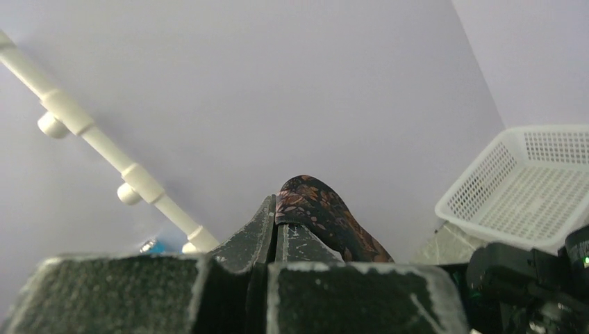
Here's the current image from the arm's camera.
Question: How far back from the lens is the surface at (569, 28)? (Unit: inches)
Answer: Approximately 24 inches.

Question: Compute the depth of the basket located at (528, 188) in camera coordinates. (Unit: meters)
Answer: 0.75 meters from the camera.

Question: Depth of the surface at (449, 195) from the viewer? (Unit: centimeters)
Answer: About 76 centimeters from the camera.

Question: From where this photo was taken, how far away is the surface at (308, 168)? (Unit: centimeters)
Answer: It's roughly 67 centimeters from the lens.

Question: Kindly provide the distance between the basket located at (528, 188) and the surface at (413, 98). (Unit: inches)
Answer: Roughly 15 inches.

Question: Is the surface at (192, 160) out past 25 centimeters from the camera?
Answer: Yes.

